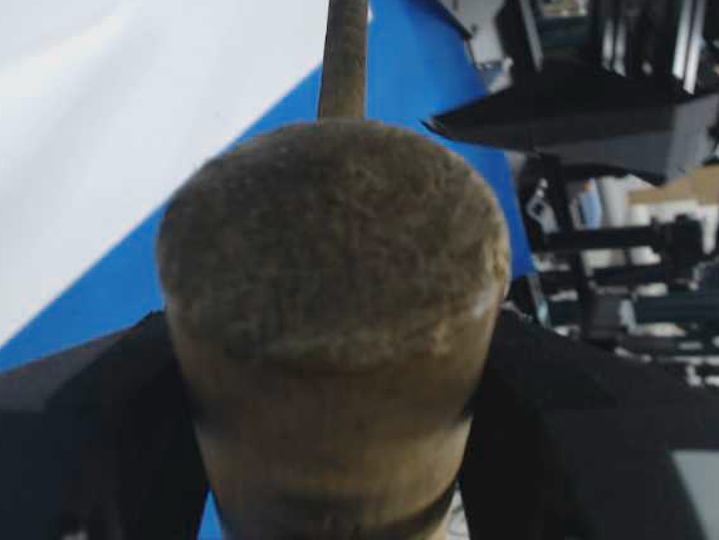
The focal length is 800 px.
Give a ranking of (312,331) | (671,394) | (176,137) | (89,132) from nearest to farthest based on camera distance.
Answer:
(312,331) < (671,394) < (89,132) < (176,137)

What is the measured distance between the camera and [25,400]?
0.310ft

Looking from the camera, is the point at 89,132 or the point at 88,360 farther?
the point at 89,132

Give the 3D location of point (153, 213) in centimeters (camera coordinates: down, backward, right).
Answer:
(-2.8, -39.1, -10.1)

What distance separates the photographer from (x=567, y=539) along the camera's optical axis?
0.285ft

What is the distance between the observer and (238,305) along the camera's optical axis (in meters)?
0.079

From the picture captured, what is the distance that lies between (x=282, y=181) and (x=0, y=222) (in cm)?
25.8

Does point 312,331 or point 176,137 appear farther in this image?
point 176,137

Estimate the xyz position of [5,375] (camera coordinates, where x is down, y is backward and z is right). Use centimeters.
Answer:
(1.4, -10.2, -4.6)

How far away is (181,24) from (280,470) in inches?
14.55

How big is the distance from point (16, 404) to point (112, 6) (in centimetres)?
32.3

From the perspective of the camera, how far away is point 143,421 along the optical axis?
0.335 ft

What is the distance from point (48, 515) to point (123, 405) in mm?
15

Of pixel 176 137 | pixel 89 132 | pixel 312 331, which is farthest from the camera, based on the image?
pixel 176 137

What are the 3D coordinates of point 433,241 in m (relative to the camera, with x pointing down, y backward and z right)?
(-0.003, -0.086, 0.008)

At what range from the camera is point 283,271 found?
0.082 m

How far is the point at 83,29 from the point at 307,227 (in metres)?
0.314

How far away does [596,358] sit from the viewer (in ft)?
0.373

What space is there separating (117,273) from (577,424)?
30.9 cm

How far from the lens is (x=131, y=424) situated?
0.097m

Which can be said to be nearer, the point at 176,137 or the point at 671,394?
the point at 671,394

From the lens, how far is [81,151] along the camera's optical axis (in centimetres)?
35.1

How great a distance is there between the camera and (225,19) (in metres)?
0.452
